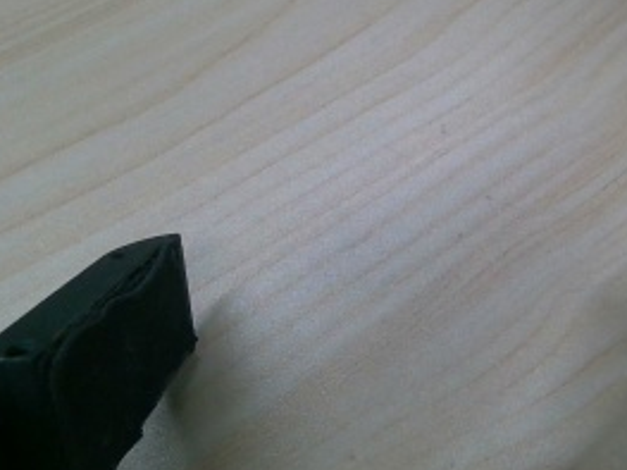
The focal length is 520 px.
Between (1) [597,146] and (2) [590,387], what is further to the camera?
(1) [597,146]

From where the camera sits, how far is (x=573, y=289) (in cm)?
9.6

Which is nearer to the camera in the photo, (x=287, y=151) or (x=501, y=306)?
(x=501, y=306)

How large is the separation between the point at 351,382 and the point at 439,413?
0.055 feet

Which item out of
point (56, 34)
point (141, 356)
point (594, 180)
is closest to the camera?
point (141, 356)

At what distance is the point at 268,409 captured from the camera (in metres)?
0.09

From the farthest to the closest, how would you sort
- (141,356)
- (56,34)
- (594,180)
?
(56,34)
(594,180)
(141,356)

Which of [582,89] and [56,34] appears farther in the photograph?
[56,34]

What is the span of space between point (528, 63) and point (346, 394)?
0.09 meters

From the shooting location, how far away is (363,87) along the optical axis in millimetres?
125

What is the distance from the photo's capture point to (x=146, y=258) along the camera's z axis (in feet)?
0.27

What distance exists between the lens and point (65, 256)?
114 millimetres

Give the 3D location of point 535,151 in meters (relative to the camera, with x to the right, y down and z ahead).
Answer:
(0.050, -0.019, 0.111)

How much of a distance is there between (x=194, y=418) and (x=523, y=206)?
0.252 feet

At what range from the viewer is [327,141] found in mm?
119

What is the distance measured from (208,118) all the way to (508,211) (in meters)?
0.07

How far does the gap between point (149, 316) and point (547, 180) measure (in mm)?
83

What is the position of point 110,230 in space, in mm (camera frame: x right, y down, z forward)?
(-42, -1, 116)

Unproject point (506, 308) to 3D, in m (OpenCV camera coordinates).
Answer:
(0.037, 0.014, 0.096)

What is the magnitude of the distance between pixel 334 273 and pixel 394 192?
2.2 cm

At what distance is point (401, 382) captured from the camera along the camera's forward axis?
93 millimetres

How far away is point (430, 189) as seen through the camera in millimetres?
110

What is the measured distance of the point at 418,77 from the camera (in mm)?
125
